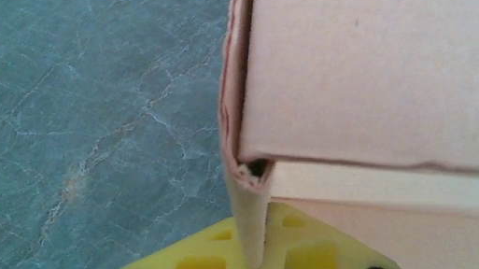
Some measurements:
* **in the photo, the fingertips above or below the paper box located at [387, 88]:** below
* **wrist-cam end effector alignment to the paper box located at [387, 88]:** right 1.7 cm, up 5.2 cm
